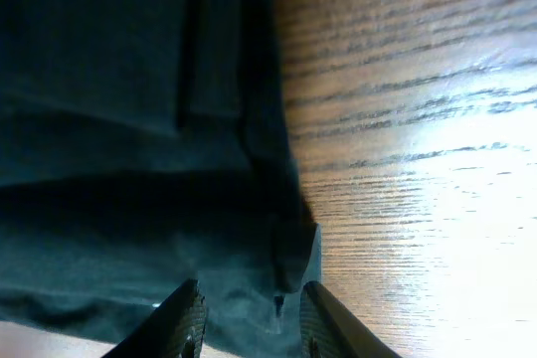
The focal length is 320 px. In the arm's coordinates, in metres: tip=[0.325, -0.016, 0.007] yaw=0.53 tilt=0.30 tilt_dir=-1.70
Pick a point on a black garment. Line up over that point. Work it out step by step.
Black garment: at (117, 192)
Spot straight below the gripper: (252, 286)
Gap right in the picture: about -0.044 m
Gap up in the picture: about 0.022 m
Picture right, in the arm's axes = (cos(yaw), sin(yaw)) = (cos(0.53), sin(0.53)) = (0.863, 0.506)
Picture up, in the arm's axes = (-sin(yaw), cos(yaw)) = (-0.506, 0.863)
Move = gap right * picture right + gap up * picture up = -0.044 * (0.863, 0.506) + 0.022 * (-0.506, 0.863) = (-0.049, -0.003) m
New position = tip + move = (0.325, -0.016) + (-0.049, -0.003) = (0.276, -0.019) m
Length of the move = sqrt((-0.049)^2 + (-0.003)^2) = 0.049 m
Already lined up (within 0.02 m)? 0.049 >= 0.02, so no
